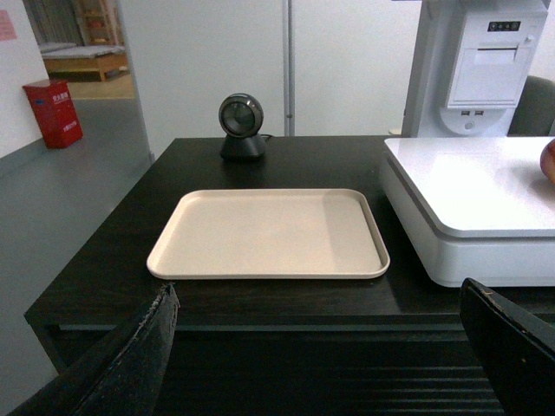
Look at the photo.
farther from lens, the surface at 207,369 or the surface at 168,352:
the surface at 207,369
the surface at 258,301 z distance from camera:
0.40 metres
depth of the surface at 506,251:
0.35 metres
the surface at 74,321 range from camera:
0.38 metres
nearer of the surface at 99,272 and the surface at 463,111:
the surface at 99,272
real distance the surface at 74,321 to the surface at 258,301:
0.21 metres
